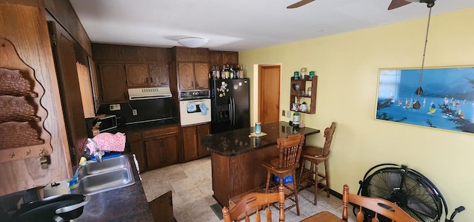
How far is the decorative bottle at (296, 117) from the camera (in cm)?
331.8
